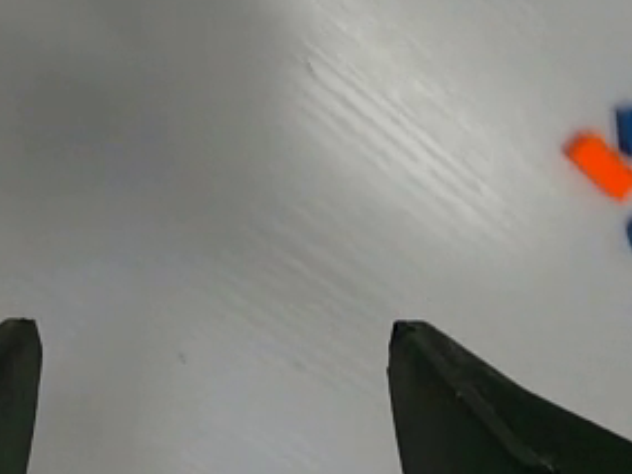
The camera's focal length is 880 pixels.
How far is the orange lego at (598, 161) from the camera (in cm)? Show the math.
True span ≈ 2.6 cm
Edges: (573, 136), (629, 191)
Apparent span = √((629 − 573)² + (191 − 136)²) = 78 px
Depth = focal length × true span / apparent span = 880 × 2.6 / 78 = 29.3 cm
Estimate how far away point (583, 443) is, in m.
0.09
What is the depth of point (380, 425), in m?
0.31
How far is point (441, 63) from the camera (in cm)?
28.2
